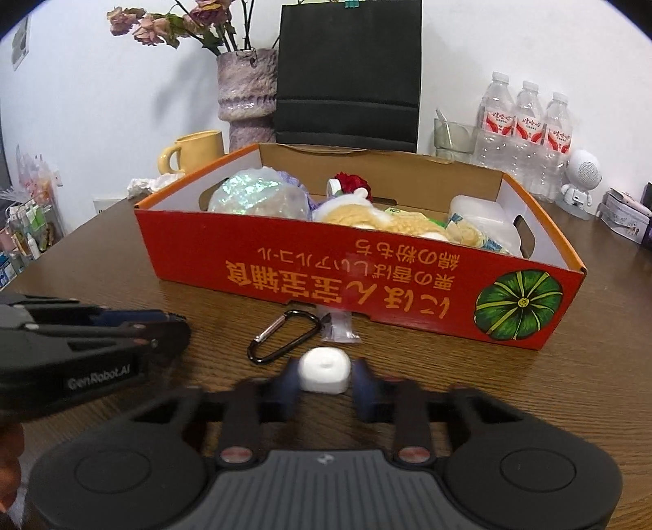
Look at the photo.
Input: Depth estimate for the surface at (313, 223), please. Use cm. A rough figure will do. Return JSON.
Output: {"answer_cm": 17}
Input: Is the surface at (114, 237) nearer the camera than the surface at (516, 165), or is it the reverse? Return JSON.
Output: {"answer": "surface at (114, 237)"}
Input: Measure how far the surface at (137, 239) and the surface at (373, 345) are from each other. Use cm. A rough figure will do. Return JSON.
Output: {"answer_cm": 31}
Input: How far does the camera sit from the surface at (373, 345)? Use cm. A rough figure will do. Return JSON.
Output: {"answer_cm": 19}
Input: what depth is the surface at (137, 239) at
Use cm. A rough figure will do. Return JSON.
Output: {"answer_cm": 32}
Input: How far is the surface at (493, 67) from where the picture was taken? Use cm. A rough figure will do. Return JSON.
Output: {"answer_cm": 39}
